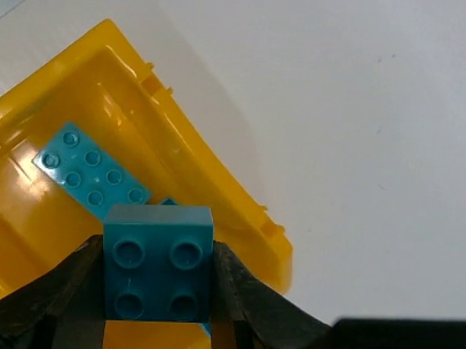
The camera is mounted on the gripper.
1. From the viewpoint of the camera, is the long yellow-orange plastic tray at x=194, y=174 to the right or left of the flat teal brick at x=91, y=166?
right
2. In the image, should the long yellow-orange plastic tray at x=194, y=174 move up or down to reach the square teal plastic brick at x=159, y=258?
down
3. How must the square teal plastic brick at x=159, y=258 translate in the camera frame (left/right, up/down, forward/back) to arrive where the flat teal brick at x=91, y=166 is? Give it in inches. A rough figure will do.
2 to the left, 1 up, 5 forward
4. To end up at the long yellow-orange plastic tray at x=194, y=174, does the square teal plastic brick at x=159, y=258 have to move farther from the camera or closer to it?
farther
